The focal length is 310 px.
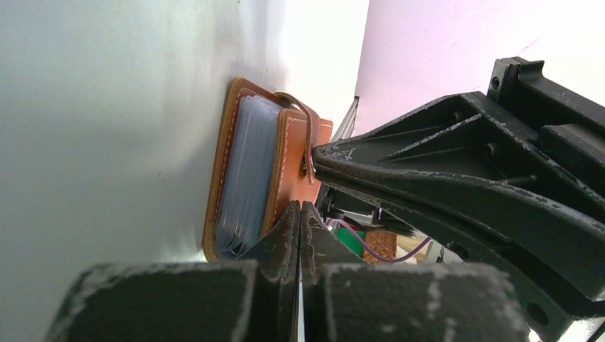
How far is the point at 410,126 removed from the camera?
0.161m

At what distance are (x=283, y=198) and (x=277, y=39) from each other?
8.7 centimetres

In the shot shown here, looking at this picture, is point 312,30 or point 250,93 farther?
point 312,30

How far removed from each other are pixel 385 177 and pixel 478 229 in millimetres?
40

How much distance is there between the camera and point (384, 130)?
161 mm

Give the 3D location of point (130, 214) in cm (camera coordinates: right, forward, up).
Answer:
(-4.7, 8.2, -1.1)

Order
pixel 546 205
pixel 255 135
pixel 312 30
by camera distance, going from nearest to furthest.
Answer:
pixel 546 205 → pixel 255 135 → pixel 312 30

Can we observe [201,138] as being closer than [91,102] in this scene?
No

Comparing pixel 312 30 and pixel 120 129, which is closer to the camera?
pixel 120 129

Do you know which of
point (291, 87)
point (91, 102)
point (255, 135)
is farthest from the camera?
point (291, 87)

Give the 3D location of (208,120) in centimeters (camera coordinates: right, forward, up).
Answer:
(-3.4, 11.0, 1.9)

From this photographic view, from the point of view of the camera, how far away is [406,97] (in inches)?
25.66

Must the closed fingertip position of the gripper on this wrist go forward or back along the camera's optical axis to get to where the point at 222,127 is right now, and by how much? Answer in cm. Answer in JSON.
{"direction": "back", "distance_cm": 3.1}

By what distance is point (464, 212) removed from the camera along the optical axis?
0.378ft

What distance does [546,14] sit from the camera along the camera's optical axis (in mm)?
526

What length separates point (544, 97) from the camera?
4.87 inches

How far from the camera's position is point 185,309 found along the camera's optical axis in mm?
31

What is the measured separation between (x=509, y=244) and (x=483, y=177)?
2.9cm

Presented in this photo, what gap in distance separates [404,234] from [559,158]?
28.3 cm

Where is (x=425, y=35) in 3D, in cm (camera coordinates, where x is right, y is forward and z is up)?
(23.5, 58.8, 26.5)

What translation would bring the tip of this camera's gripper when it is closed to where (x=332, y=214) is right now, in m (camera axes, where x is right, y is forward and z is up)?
(0.041, 0.280, -0.041)

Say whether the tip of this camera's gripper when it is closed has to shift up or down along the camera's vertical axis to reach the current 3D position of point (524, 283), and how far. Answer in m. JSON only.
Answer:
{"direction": "down", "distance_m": 0.021}

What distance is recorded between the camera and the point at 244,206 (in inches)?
4.64

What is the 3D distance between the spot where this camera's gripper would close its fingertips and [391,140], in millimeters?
58

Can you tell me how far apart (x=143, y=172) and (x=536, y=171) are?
0.127 m

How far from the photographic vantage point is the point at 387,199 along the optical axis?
137 mm

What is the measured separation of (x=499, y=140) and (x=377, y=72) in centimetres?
56.1
